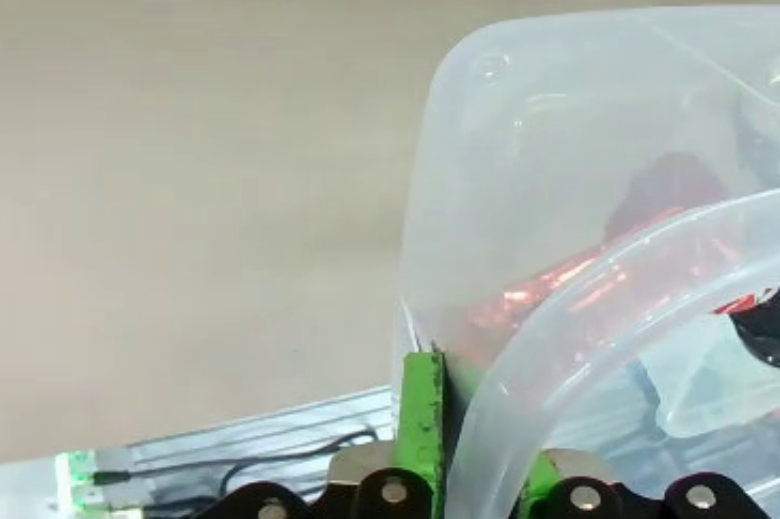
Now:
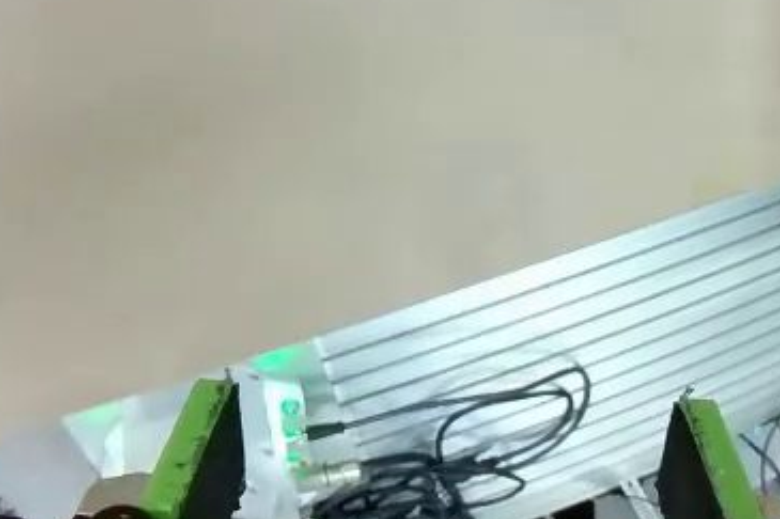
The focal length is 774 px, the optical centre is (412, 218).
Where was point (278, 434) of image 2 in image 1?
[65, 487]
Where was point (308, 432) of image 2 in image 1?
[96, 477]
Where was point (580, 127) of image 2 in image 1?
[370, 303]
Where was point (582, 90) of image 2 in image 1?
[376, 274]
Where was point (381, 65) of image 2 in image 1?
[161, 245]
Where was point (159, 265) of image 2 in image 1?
out of view
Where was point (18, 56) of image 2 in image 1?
out of view
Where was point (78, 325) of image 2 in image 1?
out of view
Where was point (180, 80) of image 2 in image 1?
out of view
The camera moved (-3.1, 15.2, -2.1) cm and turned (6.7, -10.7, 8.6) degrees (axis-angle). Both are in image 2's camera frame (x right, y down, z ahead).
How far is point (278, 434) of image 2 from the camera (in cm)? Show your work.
In image 1: (65, 487)
Lens distortion: too large to triangulate
Depth ≈ 61.7 cm
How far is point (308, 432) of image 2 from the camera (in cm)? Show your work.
In image 1: (96, 477)
Lens distortion: too large to triangulate
Depth ≈ 65.8 cm
